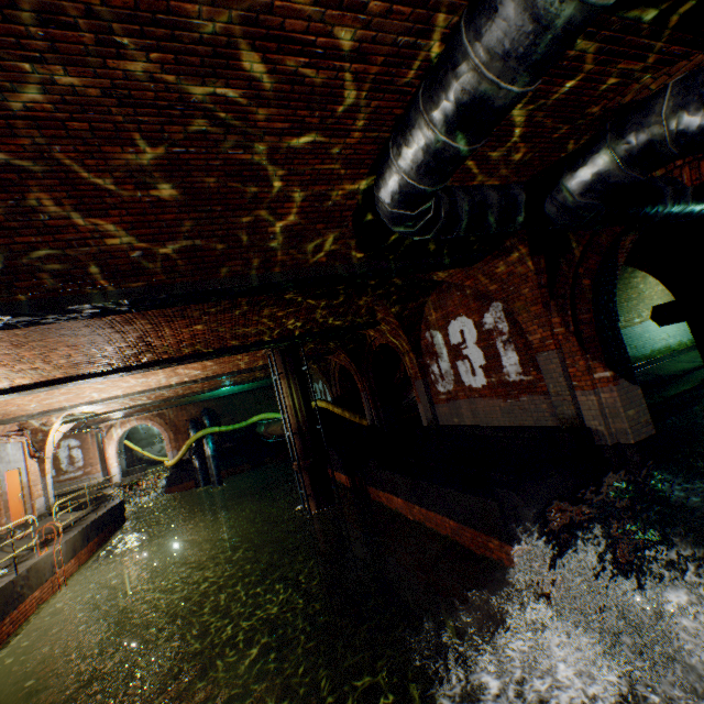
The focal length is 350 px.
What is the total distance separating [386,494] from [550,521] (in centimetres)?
623

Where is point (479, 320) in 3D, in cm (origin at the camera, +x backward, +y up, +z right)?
(-880, 78, 318)

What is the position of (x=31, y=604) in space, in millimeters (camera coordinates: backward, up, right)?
(-9547, -6847, -8697)

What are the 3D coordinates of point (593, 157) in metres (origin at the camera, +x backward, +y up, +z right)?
(-3.25, 1.79, 2.23)

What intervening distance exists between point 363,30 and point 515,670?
961cm

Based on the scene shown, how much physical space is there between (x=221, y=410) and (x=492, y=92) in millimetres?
28459

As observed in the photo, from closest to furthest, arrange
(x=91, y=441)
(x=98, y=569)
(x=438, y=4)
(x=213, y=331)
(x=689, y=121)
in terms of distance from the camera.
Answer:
(x=438, y=4)
(x=689, y=121)
(x=213, y=331)
(x=98, y=569)
(x=91, y=441)

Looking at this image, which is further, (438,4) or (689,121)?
(689,121)

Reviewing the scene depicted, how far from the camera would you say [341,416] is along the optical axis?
758 inches

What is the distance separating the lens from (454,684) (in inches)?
316

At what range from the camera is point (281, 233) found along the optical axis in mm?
4465

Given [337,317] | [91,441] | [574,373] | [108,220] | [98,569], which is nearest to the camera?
[108,220]

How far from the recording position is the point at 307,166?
356 centimetres

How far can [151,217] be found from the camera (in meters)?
3.60

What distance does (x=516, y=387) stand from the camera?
813 cm

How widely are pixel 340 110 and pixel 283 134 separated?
0.53 m

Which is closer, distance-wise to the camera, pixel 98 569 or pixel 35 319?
pixel 35 319

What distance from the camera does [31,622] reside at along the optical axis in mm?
9078

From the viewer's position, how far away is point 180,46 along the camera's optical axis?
2131 millimetres

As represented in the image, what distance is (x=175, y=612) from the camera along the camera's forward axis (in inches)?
618

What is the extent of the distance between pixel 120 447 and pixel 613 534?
3296 cm

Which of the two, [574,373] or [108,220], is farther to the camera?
[574,373]

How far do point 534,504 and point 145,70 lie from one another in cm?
661
